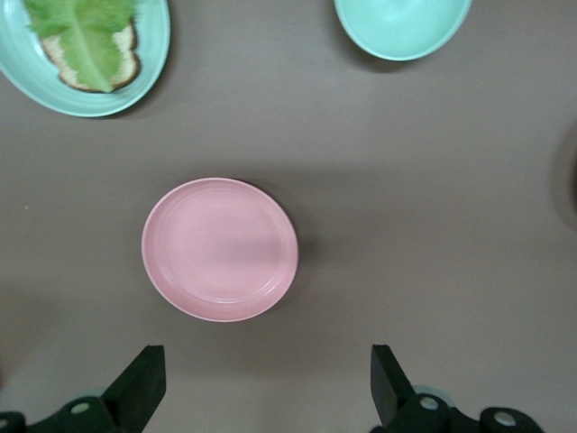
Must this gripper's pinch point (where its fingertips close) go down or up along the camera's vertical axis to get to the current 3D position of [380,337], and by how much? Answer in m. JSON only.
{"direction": "down", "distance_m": 0.110}

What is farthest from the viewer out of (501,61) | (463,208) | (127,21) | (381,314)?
(381,314)

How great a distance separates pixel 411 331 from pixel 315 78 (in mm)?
375

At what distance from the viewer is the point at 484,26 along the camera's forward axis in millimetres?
393

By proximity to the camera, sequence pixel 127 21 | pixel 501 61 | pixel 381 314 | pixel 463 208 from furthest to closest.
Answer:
pixel 381 314 → pixel 463 208 → pixel 501 61 → pixel 127 21

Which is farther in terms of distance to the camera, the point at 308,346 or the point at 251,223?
the point at 308,346

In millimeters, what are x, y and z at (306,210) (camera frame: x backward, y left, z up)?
(-455, -20, 13)

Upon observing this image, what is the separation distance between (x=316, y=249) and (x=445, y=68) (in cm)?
27.0

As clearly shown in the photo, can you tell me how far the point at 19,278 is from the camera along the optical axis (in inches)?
18.85

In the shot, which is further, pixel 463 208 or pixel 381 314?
pixel 381 314

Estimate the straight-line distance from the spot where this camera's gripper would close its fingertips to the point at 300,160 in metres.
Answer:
0.305

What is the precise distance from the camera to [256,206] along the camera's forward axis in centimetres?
44.5

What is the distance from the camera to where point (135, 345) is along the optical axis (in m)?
0.513

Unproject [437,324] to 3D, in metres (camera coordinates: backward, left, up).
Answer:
(-0.507, -0.213, -0.151)

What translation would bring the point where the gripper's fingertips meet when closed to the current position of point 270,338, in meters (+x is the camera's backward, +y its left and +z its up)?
(-0.348, 0.020, -0.111)

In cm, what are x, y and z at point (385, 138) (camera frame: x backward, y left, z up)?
(-42.9, -11.6, 10.1)

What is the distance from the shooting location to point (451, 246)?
1.548ft

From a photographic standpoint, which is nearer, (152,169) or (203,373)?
(152,169)

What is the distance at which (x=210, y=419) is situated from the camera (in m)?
0.554

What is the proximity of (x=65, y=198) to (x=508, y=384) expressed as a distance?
0.697m

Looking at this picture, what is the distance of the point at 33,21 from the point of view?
0.366 metres

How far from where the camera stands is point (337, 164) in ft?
1.436

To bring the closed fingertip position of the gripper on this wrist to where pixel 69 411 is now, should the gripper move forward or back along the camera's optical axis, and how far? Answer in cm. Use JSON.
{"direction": "back", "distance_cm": 6.3}

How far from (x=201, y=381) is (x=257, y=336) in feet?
0.392

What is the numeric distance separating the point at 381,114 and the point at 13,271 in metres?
0.532

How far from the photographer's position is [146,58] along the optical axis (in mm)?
394

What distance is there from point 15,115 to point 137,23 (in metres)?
0.187
